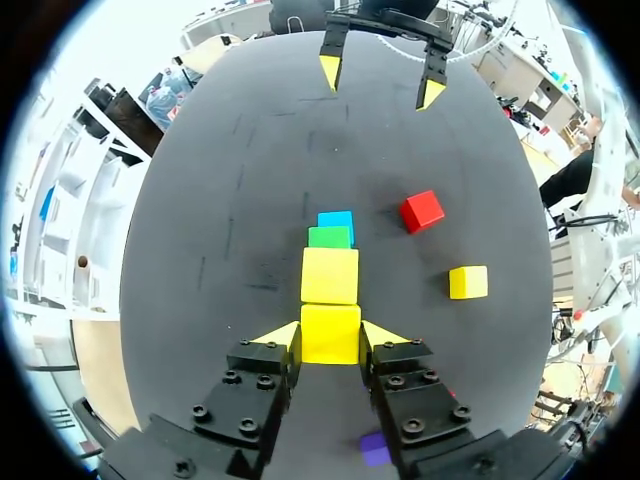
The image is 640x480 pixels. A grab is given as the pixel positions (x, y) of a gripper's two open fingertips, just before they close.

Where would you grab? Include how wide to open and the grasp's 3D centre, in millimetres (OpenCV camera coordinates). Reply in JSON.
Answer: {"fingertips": [[386, 202], [446, 228]], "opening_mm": 72, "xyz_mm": [92, -30, 205]}

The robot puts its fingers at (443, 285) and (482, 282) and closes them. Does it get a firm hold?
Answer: Yes

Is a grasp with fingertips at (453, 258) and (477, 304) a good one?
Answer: Yes

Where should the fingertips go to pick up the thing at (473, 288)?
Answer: [[463, 256], [463, 311]]

